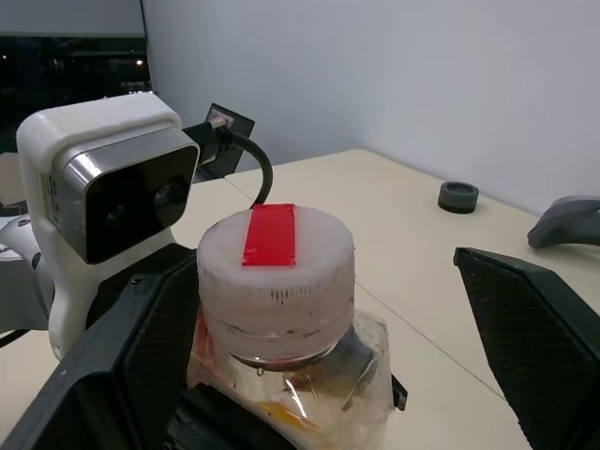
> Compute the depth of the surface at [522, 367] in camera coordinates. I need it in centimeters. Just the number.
7.4
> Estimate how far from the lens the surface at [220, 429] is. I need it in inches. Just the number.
4.4
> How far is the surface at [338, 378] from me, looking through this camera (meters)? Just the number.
0.092
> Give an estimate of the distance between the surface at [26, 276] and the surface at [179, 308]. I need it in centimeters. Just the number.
12.8
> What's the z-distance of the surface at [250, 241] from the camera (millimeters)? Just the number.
91
